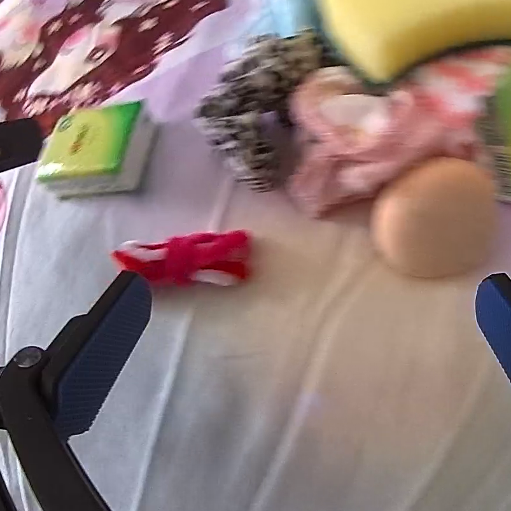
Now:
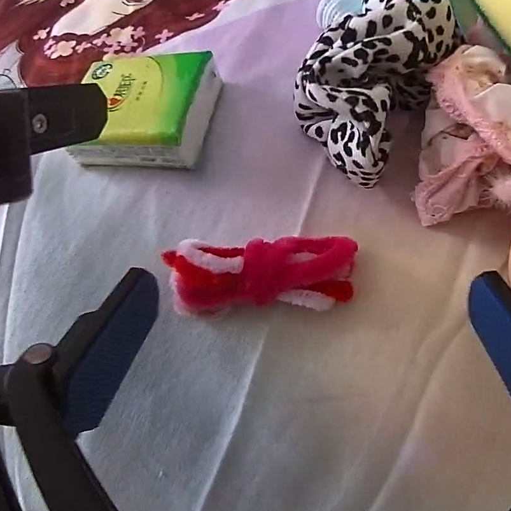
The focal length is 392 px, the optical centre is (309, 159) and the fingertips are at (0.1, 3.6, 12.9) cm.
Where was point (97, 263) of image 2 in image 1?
[70, 268]
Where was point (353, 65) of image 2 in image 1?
[231, 99]
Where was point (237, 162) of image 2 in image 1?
[169, 182]
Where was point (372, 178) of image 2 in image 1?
[264, 182]
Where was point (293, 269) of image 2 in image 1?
[200, 253]
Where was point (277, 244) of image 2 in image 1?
[190, 238]
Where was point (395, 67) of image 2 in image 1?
[260, 96]
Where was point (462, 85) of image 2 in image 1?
[307, 102]
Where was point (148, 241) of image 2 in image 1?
[107, 249]
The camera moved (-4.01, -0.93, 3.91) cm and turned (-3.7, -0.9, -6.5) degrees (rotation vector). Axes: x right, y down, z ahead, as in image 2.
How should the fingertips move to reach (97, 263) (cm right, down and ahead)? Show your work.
Match in image 1: (70, 268)
Lens distortion: too large to triangulate
Depth ≈ 13.0 cm
Right of the camera ≈ -8.1 cm
Down from the camera ≈ 3.9 cm
From the fingertips = (right, down, depth) − fingertips = (-8.1, 3.9, 13.0) − (0.1, 3.6, 12.9) = (-8.2, 0.3, 0.1) cm
Between the fingers? no
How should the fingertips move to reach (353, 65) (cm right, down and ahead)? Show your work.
Match in image 1: (231, 99)
Lens distortion: small
With the camera's turn undone = (231, 99) rotated by (3.7, 0.9, 6.5) degrees = (245, 65)
Disparity in x = 245 − 353 = -108 px
Pixels from centre = 245 − 309 = -64 px
Depth = (focal length × move right − pixels from centre × move ahead) / disparity = (392 × (-4.01) − (-64) × 3.91) / (-108) = (-1571.92 − (-250.24)) / (-108) = -1321.68 / (-108) = 12.2 cm
Right of the camera = (x − centre x) × depth / focal length = (353 − 309) × 12.2 / 392 = 1.4 cm
Down from the camera = (y − centre y) × depth / focal length = (65 − 159) × 12.2 / 392 = -2.9 cm
From the fingertips = (right, down, depth) − fingertips = (1.4, -2.9, 12.2) − (0.1, 3.6, 12.9) = (1.3, -6.5, -0.7) cm
Between the fingers? no
